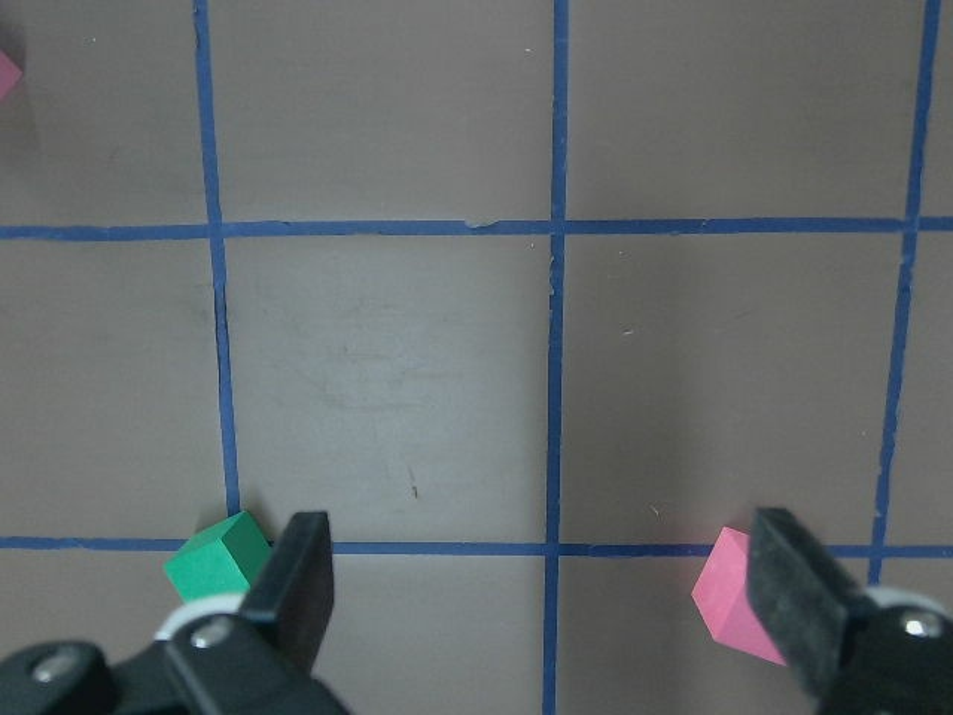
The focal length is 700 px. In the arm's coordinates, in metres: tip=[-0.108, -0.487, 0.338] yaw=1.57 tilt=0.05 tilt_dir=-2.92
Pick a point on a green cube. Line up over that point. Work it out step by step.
Green cube: pixel (224, 559)
Spot straight below the gripper: (521, 336)
Offset right in the image ≈ -0.205 m
Offset up in the image ≈ -0.146 m
Image right, in the arm's axes = (cos(yaw), sin(yaw)) = (cos(1.57), sin(1.57)) = (0.001, 1.000)
Image up, in the arm's axes = (-sin(yaw), cos(yaw)) = (-1.000, 0.001)
Move = offset right × image right + offset up × image up = -0.205 × (0.001, 1.000) + (-0.146) × (-1.000, 0.001) = (0.146, -0.205) m
Goal = tip + move = (-0.108, -0.487) + (0.146, -0.205) = (0.038, -0.692) m
Length of the move = √(0.146² + (-0.205)²) = 0.252 m
Lined up before the move (within 0.02 m)? 0.252 ≥ 0.02, so no
